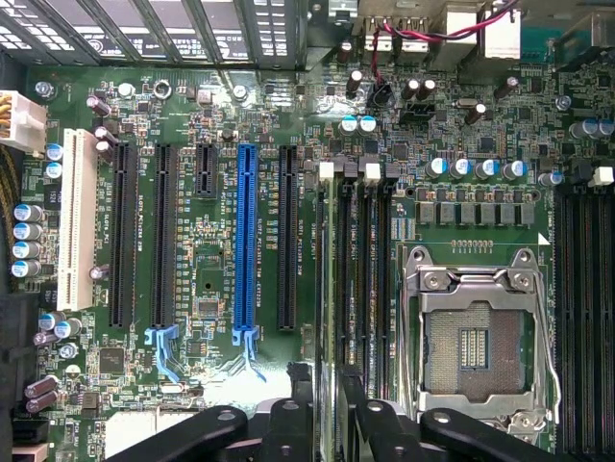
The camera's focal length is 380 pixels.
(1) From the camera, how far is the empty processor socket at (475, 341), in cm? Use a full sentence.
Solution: The empty processor socket at (475, 341) appears at a camera distance of 19.2cm.
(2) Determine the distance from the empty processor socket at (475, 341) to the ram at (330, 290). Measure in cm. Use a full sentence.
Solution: The real-world distance between the empty processor socket at (475, 341) and the ram at (330, 290) is approximately 7.9cm.
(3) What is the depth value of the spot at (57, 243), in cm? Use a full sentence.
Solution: The depth of the spot at (57, 243) is 19.1cm.
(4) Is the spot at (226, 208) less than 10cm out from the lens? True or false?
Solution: False.
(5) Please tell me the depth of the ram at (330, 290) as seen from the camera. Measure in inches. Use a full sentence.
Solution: The distance from the camera to the ram at (330, 290) is 7.6in.
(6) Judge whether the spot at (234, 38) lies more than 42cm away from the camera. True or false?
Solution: False.
